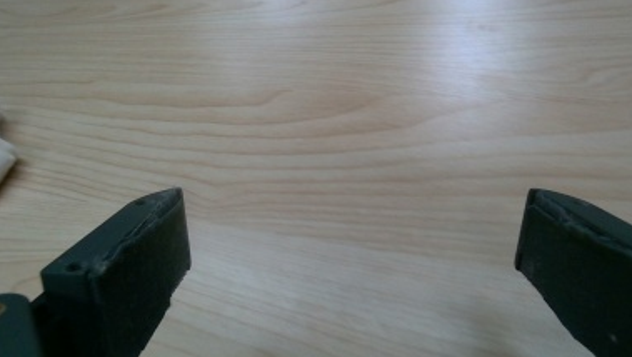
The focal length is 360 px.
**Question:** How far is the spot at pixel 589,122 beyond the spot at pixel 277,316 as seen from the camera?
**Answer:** 2.9 centimeters

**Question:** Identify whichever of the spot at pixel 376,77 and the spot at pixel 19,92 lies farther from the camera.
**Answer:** The spot at pixel 19,92

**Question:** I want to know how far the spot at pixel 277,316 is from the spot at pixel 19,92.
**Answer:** 24.5 centimeters

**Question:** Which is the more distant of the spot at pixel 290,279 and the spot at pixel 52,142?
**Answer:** The spot at pixel 52,142

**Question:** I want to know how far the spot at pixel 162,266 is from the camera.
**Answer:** 7.9 centimeters

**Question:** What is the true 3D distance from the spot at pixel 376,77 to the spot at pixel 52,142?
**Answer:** 18.4 centimeters

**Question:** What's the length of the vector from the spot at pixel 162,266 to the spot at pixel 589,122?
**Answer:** 17.4 centimeters

